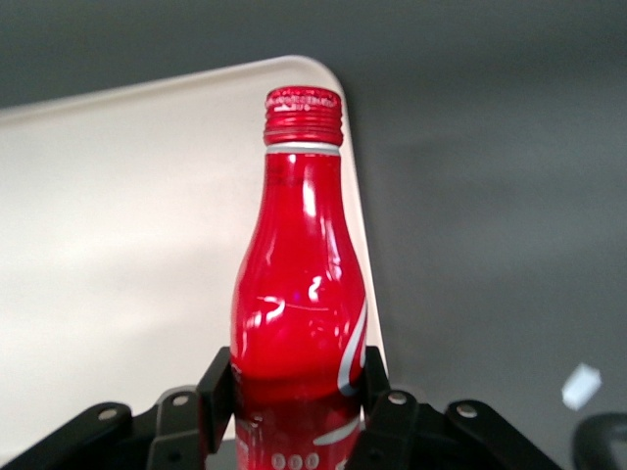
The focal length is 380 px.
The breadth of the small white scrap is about 1 inch.
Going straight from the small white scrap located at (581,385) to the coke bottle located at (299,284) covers 11 inches.
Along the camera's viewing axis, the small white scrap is 11 inches out.
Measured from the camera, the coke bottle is 5 inches away.
